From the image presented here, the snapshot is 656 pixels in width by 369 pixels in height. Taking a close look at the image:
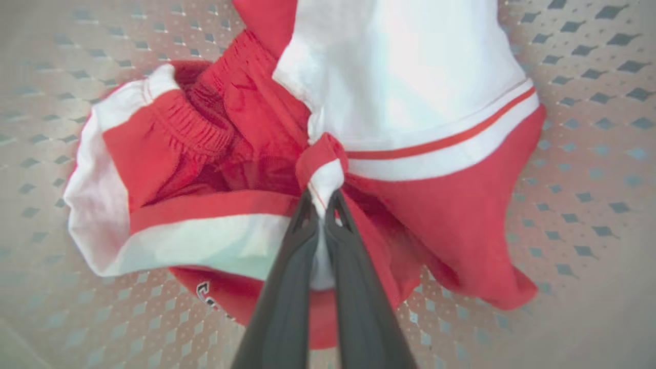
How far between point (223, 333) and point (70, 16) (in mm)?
196

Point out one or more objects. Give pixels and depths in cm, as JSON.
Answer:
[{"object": "clothing", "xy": [451, 221], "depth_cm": 9.5}]

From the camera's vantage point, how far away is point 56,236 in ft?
0.41

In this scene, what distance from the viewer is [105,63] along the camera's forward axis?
0.373 ft

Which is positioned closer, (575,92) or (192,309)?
(575,92)

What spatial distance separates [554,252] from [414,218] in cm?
7.7

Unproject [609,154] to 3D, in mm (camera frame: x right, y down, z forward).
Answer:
(133, -11, 112)

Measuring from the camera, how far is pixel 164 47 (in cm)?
13.2

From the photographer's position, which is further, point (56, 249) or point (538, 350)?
point (56, 249)

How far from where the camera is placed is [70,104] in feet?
0.37

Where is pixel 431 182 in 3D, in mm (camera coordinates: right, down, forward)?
(40, 2, 97)

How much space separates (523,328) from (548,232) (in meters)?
0.05

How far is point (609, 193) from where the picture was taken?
110 millimetres

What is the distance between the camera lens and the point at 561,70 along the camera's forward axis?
0.12 meters

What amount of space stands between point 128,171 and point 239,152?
57 mm

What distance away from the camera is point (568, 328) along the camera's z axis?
97 mm

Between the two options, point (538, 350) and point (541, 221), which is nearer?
point (538, 350)

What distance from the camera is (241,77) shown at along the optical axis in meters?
0.14
